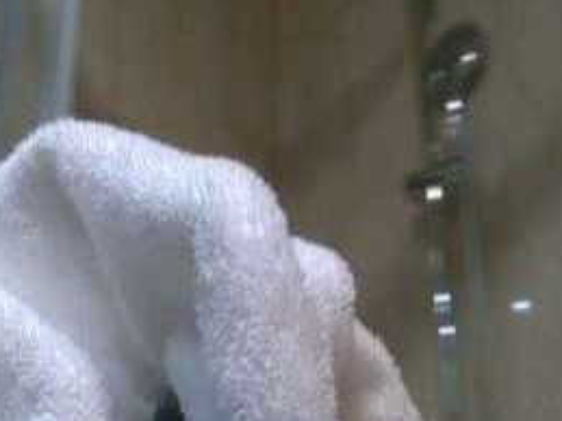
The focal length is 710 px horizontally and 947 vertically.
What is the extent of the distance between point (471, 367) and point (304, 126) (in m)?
0.405

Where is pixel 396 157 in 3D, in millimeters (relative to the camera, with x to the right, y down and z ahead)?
(153, -54, 982)

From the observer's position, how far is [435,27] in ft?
3.264

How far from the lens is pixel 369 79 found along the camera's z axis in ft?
3.428

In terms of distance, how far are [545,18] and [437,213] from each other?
21.9cm

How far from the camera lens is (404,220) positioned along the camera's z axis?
94.6 cm

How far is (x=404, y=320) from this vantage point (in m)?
0.898

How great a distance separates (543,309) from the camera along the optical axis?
794 millimetres

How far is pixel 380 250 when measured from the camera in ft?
3.145

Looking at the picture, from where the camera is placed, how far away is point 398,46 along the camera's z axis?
3.372 feet

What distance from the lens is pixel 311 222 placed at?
1.051 meters

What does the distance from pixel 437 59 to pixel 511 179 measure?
0.575ft

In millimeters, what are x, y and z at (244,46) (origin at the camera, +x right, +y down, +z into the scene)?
(-58, -187, 1073)

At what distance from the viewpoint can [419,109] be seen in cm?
97.6

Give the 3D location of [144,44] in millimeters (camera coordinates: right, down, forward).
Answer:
(-192, -174, 972)
